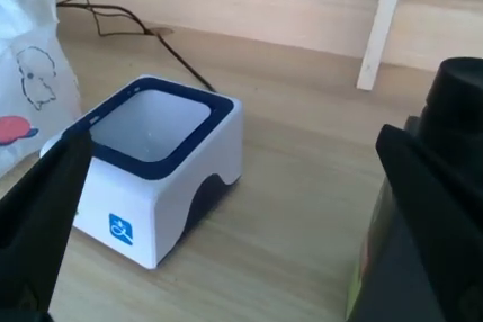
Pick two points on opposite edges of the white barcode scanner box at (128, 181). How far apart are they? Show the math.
True size ≈ 13.2 cm
Endpoints: (81, 230), (213, 93)
Size in the image = √((213 - 81)² + (230 - 93)²) = 190 px
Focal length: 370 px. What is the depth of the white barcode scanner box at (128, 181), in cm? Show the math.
Depth = focal length · true size / size in the image = 370 · 13.2 / 190 = 25.7 cm
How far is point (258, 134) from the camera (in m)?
0.355
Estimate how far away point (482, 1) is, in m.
0.382
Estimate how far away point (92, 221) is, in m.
0.238
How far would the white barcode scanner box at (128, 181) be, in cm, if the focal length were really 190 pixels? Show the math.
Depth = focal length · true size / size in the image = 190 · 13.2 / 190 = 13.2 cm
